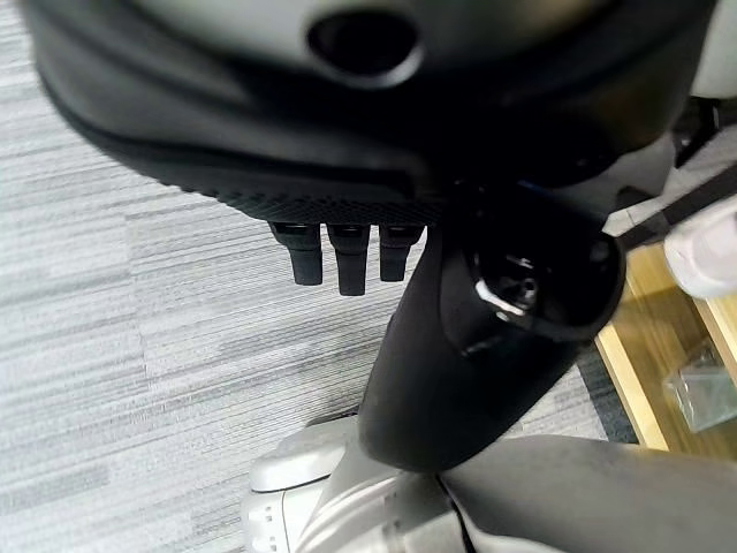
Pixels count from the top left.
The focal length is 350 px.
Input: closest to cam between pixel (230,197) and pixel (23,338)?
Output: pixel (230,197)
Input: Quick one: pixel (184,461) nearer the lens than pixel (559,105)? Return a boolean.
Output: false
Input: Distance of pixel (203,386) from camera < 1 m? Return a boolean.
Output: true
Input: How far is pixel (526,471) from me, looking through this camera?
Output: 0.082 m
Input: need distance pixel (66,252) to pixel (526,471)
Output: 0.693 m
